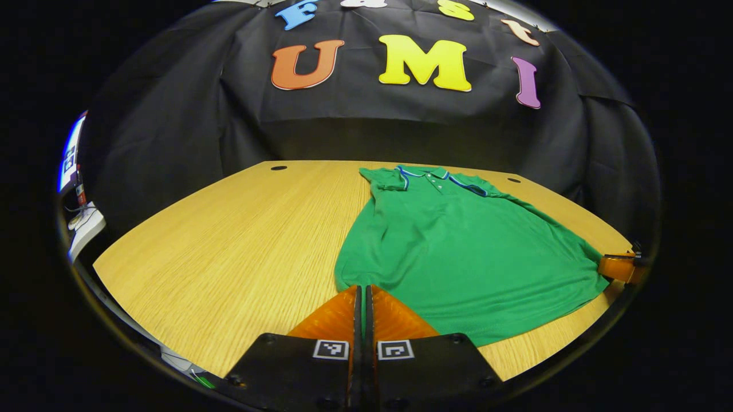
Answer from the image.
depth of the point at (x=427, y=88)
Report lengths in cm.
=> 51.4cm.
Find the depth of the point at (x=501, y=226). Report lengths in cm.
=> 24.0cm.
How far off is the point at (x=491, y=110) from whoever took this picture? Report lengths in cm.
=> 51.3cm.
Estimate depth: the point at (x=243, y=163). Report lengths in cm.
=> 61.2cm.
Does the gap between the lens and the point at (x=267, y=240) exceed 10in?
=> No.
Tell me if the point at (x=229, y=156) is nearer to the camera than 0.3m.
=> No.
